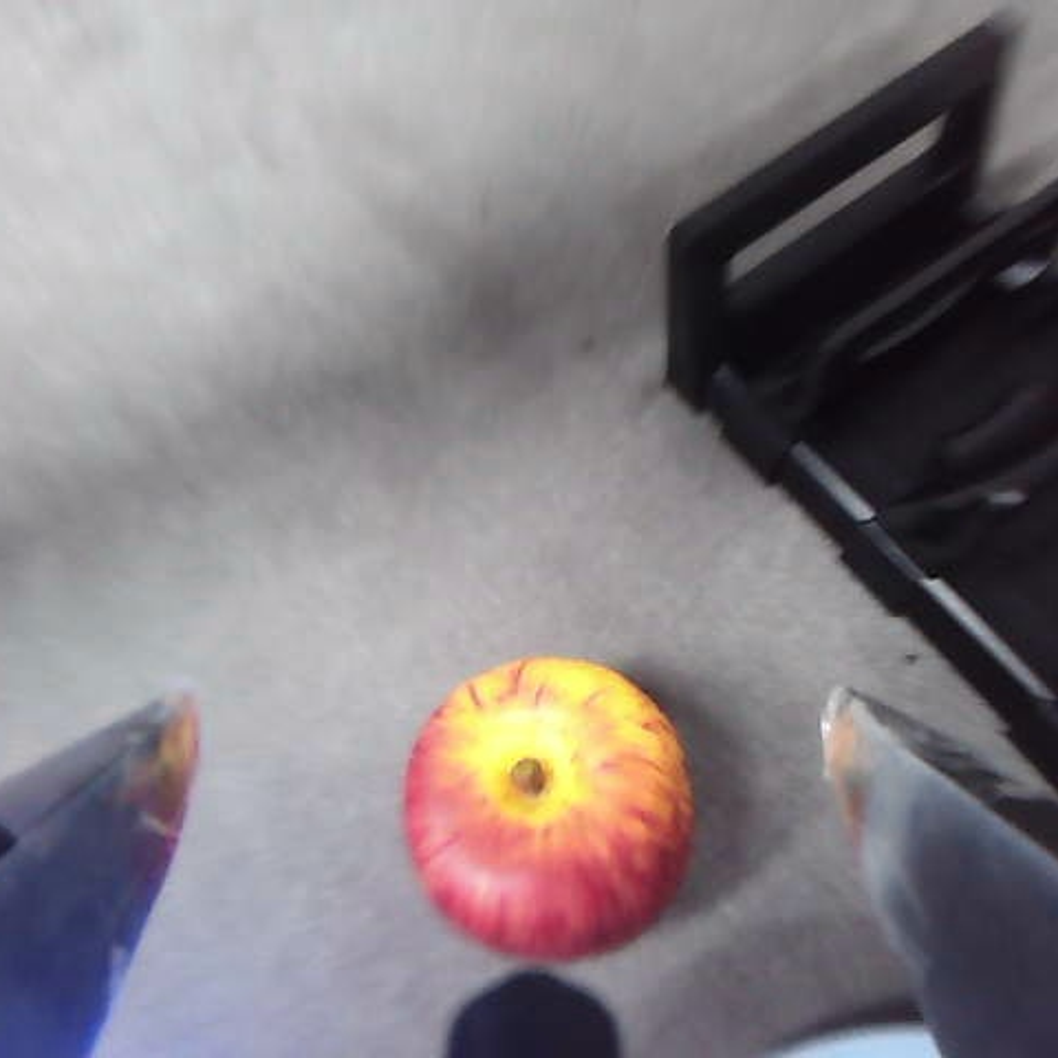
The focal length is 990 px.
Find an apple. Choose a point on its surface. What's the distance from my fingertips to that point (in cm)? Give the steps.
Where the fingertips would meet: pixel (516, 717), depth ≈ 13.4 cm
Apple: pixel (545, 801), depth ≈ 22.1 cm
Forward = object depth - fingertip depth = 22.1 - 13.4 = 8.7 cm
Right of the fingertips ≈ 0.6 cm
Down from the fingertips ≈ 3.5 cm
Total distance = sqrt(forward^2 + right^2 + down^2) = sqrt(8.7^2 + 0.6^2 + 3.5^2) = 9.4 cm
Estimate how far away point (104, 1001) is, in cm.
9.2
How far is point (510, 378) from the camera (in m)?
0.34
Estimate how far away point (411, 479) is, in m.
0.33
